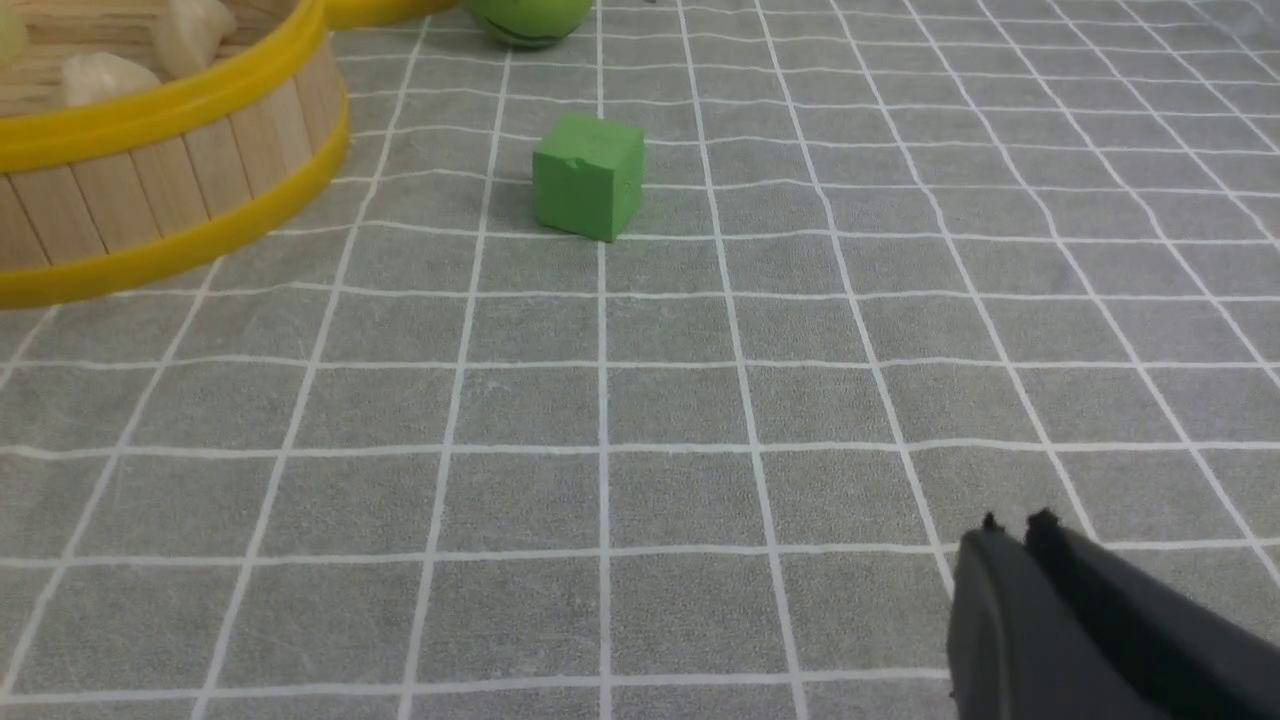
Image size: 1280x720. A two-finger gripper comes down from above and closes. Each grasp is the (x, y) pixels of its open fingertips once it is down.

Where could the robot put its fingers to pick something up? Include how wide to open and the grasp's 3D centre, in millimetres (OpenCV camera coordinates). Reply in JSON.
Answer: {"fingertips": [[527, 181], [655, 212]], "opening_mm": 57, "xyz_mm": [-28, -75, 375]}

